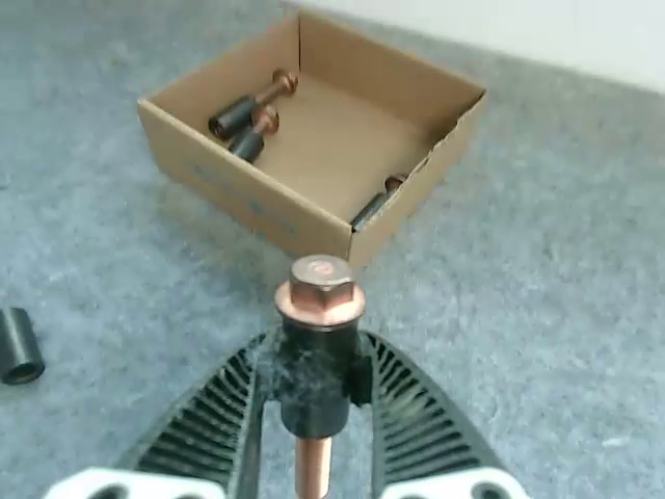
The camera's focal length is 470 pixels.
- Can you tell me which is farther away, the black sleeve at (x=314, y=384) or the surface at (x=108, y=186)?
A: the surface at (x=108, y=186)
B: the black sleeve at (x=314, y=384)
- A
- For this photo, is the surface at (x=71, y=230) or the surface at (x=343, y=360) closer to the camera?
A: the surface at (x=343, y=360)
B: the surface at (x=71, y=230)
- A
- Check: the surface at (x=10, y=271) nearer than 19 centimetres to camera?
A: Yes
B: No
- B
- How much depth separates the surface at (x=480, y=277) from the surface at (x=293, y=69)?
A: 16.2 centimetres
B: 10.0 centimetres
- B
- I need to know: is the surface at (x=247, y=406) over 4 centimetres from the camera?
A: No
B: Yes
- B
